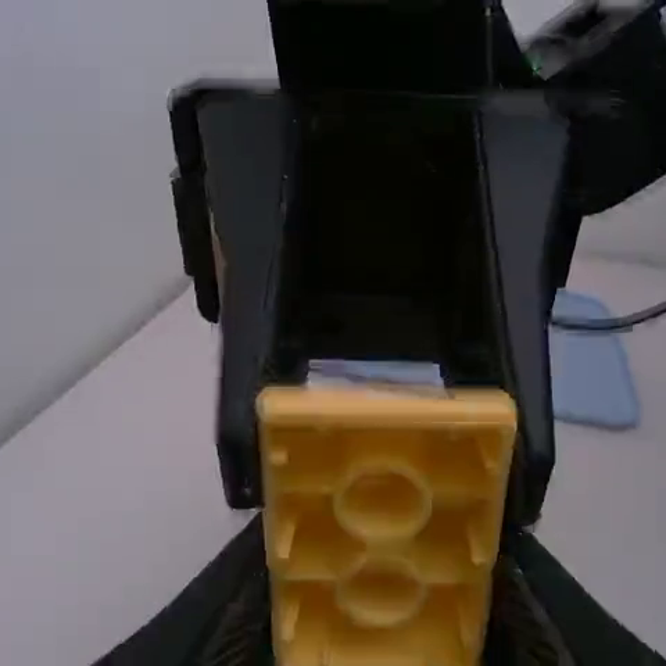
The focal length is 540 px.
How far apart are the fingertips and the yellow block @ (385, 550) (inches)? 1.0 in
